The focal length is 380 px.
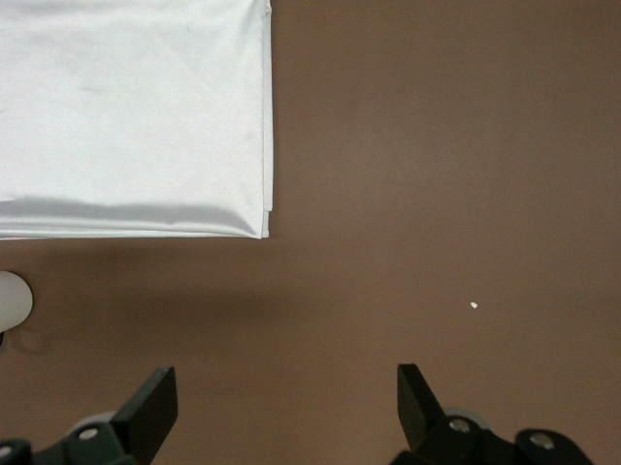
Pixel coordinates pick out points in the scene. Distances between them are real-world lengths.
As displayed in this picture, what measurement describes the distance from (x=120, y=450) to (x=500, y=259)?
55.2cm

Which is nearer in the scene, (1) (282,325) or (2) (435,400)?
(2) (435,400)

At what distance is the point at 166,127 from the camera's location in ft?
1.746

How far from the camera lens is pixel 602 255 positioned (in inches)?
21.24

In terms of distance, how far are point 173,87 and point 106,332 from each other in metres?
0.376

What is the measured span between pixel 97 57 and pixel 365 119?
1.271 ft

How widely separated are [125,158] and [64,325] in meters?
0.270

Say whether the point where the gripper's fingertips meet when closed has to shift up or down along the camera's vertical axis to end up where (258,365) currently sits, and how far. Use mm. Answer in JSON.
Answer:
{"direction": "down", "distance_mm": 138}

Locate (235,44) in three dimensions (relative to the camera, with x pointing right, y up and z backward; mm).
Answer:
(-107, 264, -517)

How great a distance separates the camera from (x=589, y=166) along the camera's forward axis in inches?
20.79

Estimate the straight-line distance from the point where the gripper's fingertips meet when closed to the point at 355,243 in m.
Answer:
0.390

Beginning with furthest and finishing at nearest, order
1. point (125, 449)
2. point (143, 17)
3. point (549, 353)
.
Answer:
1. point (549, 353)
2. point (143, 17)
3. point (125, 449)

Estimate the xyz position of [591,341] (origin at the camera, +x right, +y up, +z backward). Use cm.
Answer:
(41.3, -16.0, -55.1)

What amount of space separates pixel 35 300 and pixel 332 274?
0.447m

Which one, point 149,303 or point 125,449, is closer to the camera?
point 125,449

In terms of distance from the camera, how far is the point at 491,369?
557 millimetres

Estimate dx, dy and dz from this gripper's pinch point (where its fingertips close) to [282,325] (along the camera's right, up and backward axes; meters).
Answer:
(-0.034, -0.075, -0.392)

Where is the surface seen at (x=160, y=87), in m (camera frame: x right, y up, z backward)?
(-0.215, 0.207, -0.527)

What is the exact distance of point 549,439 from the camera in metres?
0.093

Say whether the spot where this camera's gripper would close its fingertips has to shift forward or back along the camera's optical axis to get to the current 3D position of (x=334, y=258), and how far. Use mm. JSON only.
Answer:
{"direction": "forward", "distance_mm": 383}

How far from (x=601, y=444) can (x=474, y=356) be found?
0.779ft

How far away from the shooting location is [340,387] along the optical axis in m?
0.563

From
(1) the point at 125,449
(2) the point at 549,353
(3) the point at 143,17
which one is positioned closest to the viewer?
(1) the point at 125,449

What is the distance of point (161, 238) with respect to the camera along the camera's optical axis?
548 millimetres

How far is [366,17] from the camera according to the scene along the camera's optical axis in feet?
1.689

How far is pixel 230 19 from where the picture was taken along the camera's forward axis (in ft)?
1.682

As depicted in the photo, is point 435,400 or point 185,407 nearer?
point 435,400
